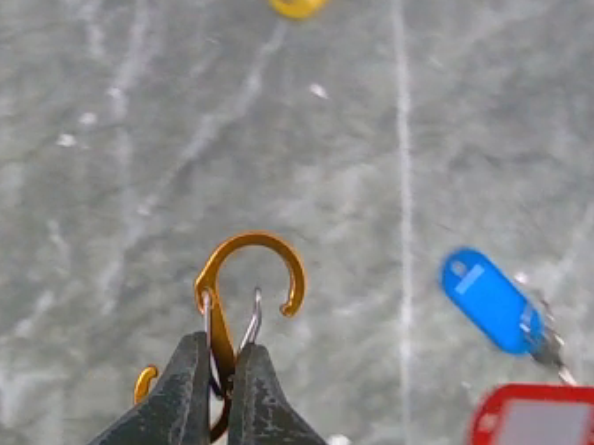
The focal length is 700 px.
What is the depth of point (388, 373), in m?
0.259
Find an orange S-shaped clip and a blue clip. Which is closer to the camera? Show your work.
Orange S-shaped clip: pixel (223, 348), depth ≈ 13.5 cm
Blue clip: pixel (476, 285), depth ≈ 26.5 cm
Compare the depths: 13.5 < 26.5
Closer: orange S-shaped clip
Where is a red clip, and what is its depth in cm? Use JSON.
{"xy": [557, 435], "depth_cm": 14.9}
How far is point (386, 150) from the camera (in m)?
0.263
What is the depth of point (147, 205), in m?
0.244
